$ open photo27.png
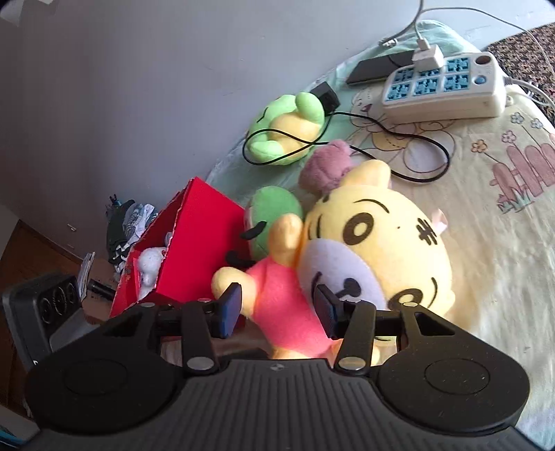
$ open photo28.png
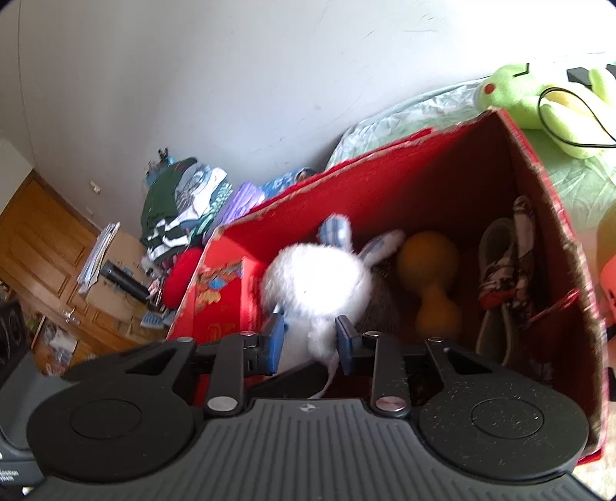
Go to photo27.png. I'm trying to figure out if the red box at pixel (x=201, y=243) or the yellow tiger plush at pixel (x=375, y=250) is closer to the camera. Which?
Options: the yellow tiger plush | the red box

the yellow tiger plush

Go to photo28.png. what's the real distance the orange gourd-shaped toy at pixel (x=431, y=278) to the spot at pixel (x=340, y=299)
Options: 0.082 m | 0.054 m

0.082 m

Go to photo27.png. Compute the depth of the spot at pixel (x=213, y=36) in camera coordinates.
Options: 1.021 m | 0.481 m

0.481 m

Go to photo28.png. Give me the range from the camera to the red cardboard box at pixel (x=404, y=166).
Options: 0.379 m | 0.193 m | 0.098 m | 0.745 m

0.193 m

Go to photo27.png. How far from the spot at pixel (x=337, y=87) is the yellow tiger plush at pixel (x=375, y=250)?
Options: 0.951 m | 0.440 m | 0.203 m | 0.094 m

0.440 m

